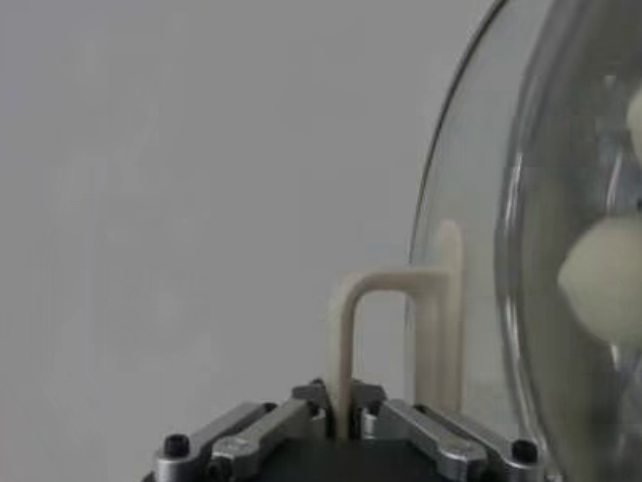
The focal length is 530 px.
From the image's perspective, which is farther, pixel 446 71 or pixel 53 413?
pixel 446 71

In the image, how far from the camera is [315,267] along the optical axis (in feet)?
1.648

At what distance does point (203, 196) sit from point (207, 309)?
108mm

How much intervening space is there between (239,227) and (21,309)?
0.223 m

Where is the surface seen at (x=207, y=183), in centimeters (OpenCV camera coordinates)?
(-10.9, -5.4, 51.3)

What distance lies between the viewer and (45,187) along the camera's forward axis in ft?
1.680

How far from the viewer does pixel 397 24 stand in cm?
53.8

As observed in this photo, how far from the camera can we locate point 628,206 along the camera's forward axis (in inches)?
12.71

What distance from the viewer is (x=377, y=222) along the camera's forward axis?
510 mm

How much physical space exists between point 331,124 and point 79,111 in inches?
9.77

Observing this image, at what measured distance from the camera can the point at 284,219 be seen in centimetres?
50.8

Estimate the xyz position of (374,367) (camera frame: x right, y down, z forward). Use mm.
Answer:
(50, 118, 492)

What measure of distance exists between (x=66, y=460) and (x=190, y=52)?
1.334 feet

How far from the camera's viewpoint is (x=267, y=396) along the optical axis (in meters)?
0.485

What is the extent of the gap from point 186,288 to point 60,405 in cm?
16.1

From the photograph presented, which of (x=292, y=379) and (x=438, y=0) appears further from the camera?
(x=438, y=0)

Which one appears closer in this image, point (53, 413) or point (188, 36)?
point (53, 413)

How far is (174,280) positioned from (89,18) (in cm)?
27.7

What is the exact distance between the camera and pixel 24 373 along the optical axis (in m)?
0.490

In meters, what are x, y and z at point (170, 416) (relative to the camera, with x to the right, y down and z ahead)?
(-0.139, 0.162, 0.480)

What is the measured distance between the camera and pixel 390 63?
20.95 inches
